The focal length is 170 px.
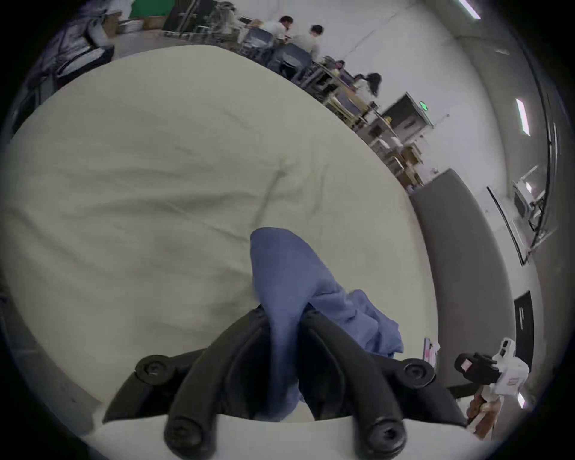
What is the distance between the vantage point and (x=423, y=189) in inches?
44.79

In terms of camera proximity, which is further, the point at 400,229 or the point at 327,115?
the point at 327,115

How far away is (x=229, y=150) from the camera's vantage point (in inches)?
11.97

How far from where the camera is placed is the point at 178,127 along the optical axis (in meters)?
0.260

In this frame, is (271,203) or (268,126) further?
(268,126)

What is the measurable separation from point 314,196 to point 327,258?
146 mm

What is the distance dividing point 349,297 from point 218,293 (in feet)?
0.784

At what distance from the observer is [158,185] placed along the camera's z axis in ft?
0.659

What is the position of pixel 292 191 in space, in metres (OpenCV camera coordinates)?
(0.010, -0.082, 0.347)

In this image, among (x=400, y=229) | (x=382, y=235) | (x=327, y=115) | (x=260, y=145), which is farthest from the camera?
(x=327, y=115)

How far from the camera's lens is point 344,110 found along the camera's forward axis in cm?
209.5

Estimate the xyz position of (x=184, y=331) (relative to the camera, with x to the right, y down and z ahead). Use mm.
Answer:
(-118, 116, 151)

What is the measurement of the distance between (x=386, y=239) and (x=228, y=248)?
485mm

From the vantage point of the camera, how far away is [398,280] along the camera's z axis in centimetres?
43.8

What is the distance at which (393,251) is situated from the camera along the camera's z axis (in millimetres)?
493

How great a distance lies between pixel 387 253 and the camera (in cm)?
46.2

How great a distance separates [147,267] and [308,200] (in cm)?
31.6

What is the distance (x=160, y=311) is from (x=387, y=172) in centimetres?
123.3

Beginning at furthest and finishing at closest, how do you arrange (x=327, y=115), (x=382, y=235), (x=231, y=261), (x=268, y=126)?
(x=327, y=115) → (x=382, y=235) → (x=268, y=126) → (x=231, y=261)

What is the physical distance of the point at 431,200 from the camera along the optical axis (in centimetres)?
102.5

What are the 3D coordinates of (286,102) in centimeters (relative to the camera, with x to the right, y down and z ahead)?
(-0.5, -54.8, 59.6)

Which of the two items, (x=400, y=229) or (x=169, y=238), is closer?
(x=169, y=238)
